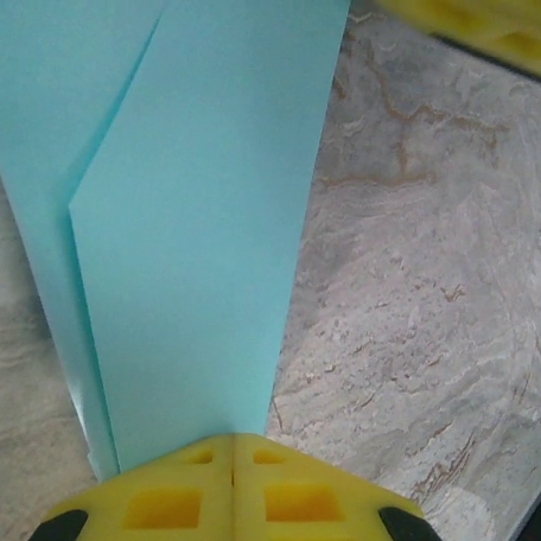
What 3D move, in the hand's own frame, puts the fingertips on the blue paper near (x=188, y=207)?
left: 7 millimetres / up: 50 millimetres / forward: 8 millimetres
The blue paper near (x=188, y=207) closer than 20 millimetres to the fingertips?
nope
